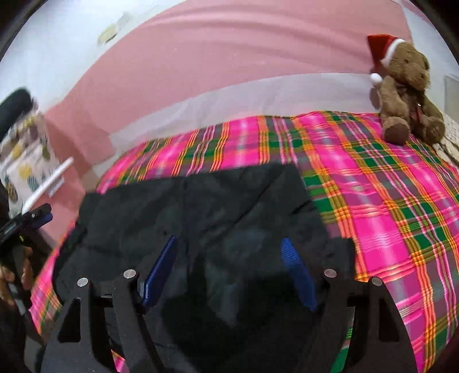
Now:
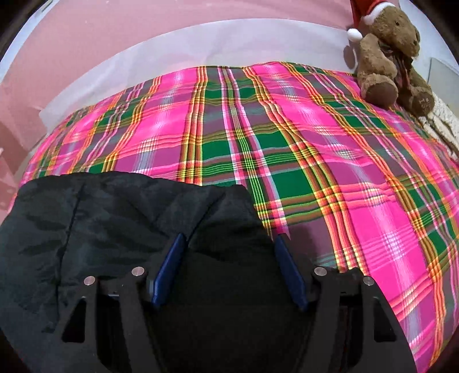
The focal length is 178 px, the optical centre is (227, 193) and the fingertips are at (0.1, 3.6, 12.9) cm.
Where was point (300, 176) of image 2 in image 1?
[326, 202]
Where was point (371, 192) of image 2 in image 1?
[370, 210]
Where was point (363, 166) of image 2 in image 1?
[368, 195]
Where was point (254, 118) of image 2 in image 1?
[301, 165]
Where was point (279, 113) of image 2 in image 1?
[318, 161]
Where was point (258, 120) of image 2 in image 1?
[304, 167]
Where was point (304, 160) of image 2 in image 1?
[330, 193]
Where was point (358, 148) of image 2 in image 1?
[368, 183]
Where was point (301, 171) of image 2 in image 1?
[327, 199]
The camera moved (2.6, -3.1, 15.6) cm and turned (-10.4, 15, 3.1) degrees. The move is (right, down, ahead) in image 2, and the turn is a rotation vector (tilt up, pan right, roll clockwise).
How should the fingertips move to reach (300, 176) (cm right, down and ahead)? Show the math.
Match in image 1: (326, 202)
Lens distortion: too large to triangulate
Depth by eye ≈ 17.8 cm
Right of the camera ≈ 7.7 cm
Down from the camera ≈ -1.8 cm
Offset = (right, down, depth) - fingertips = (7.7, -1.8, 17.8) - (0.1, 3.6, 12.9) = (7.6, -5.4, 4.9) cm
If I closed now, would that point be between the fingertips? no
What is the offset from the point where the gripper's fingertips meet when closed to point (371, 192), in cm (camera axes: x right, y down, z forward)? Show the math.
Match in image 1: (370, 210)
Lens distortion: too large to triangulate
Depth by eye ≈ 15.3 cm
Right of the camera ≈ 16.4 cm
Down from the camera ≈ -0.1 cm
Offset = (right, down, depth) - fingertips = (16.4, -0.1, 15.3) - (0.1, 3.6, 12.9) = (16.3, -3.7, 2.4) cm
If I closed now, would that point be between the fingertips? no
